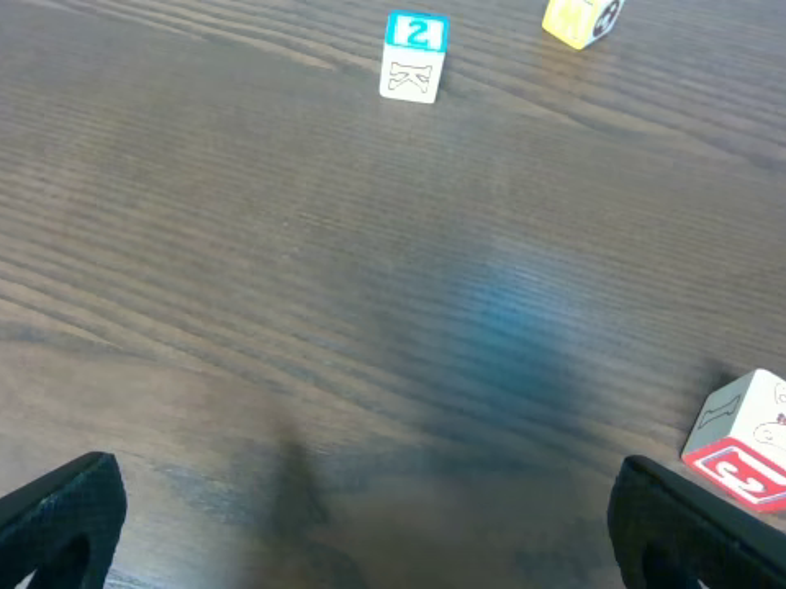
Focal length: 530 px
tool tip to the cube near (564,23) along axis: 27.3 centimetres
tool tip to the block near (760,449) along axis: 5.5 centimetres
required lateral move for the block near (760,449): Right
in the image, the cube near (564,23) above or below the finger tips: Above
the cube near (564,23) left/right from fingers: 11.6 centimetres to the right
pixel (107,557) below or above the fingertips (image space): Below
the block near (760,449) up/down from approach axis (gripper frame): 4.2 centimetres down
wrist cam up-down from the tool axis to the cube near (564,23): 7.9 centimetres up
